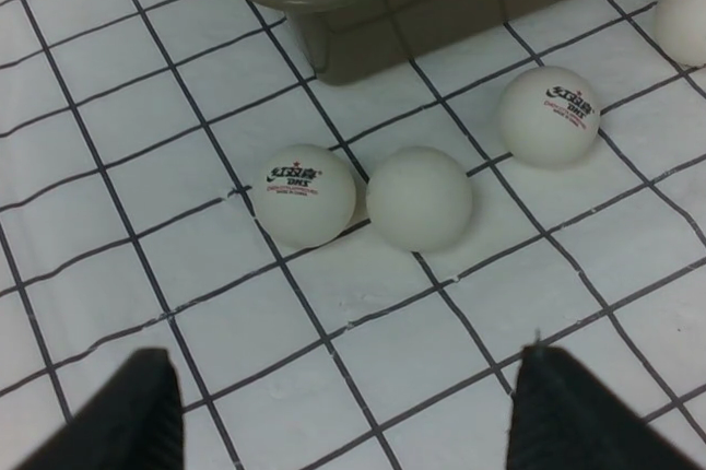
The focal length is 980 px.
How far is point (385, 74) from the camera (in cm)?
43.4
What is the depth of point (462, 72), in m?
0.432
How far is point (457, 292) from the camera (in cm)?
36.8
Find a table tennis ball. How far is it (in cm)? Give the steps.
Location: (419, 184)
Edge pixels: (366, 198), (473, 198)
Apparent size = 473 - 366 = 107 px
Actual size: about 3.9 cm
Depth = focal length * actual size / apparent size = 980 * 3.9 / 107 = 35.7 cm
